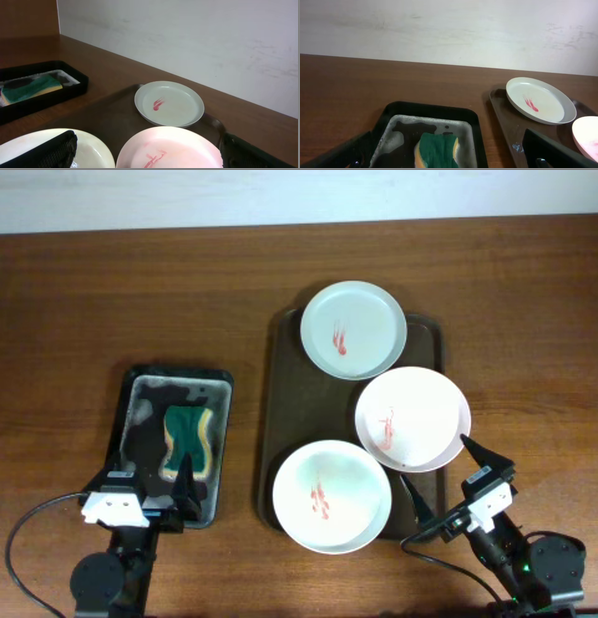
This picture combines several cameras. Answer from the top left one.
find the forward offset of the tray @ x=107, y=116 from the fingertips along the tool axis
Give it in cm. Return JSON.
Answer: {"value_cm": 22.6}
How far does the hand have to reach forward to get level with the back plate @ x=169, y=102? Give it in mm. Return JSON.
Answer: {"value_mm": 303}
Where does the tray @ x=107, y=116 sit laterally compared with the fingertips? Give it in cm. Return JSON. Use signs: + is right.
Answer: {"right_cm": -9.9}
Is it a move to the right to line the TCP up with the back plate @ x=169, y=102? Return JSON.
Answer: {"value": true}
